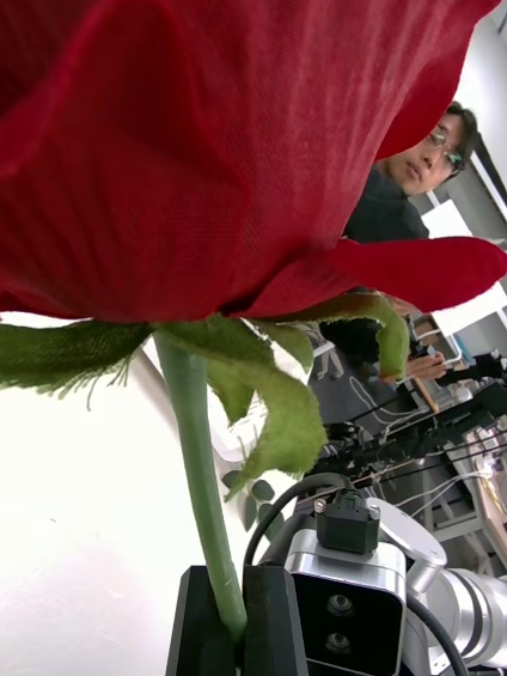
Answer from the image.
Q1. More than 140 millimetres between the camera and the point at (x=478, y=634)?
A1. Yes.

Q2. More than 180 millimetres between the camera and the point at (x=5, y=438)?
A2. Yes.

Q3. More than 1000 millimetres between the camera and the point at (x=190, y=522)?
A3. No.

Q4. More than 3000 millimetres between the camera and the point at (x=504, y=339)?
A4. Yes.

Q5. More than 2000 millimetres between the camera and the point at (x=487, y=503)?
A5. Yes.

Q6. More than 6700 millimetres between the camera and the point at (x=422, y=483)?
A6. No.

